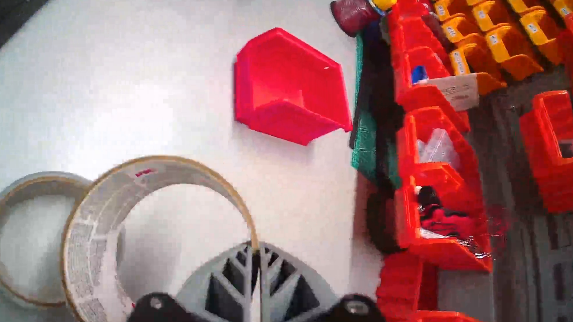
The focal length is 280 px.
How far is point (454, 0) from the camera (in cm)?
59.1
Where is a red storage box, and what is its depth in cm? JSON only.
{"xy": [290, 88], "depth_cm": 42.5}
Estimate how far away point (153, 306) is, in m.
0.076
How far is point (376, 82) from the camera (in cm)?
63.6
